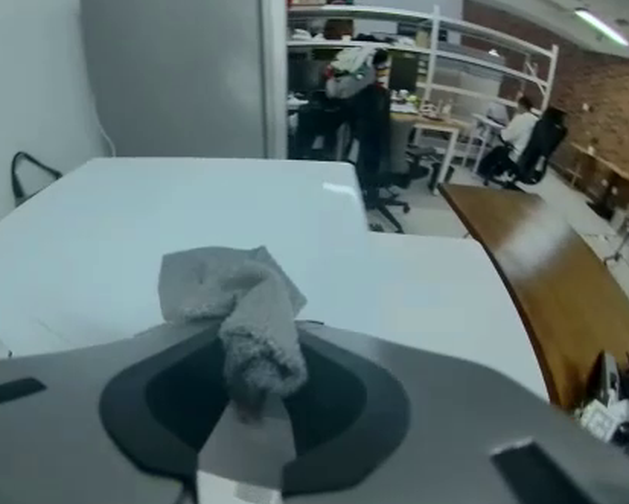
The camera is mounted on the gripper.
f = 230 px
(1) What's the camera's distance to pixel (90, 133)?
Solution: 46.0 centimeters.
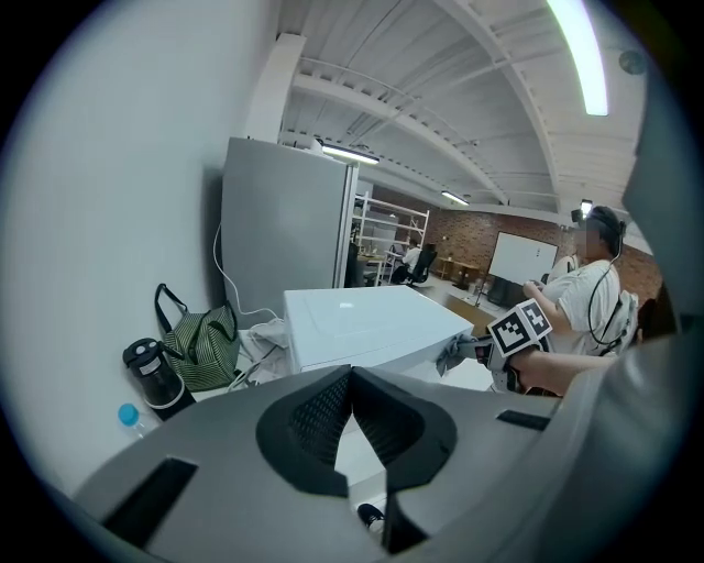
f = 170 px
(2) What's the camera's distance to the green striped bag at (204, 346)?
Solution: 31.1 centimeters.
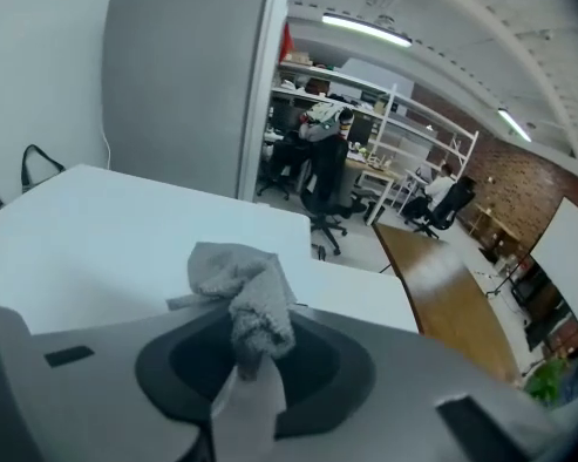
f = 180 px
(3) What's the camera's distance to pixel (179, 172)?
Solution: 53.0 centimeters.
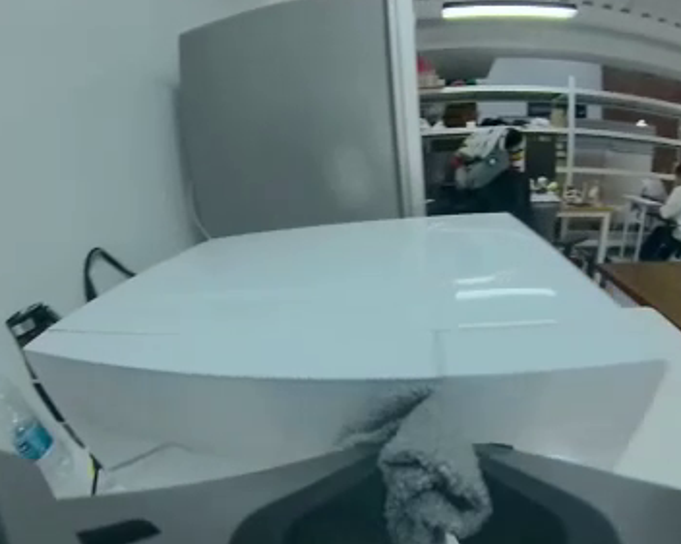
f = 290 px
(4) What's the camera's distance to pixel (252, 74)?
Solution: 66.3 centimeters.
